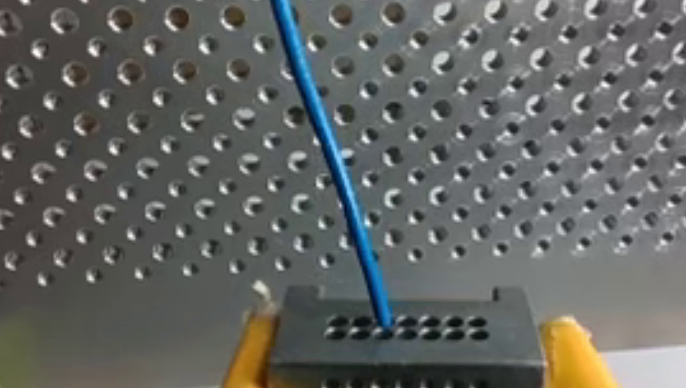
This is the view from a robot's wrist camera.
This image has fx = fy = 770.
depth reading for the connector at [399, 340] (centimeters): 11.8
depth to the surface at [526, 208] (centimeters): 34.1
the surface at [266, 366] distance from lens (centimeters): 12.3
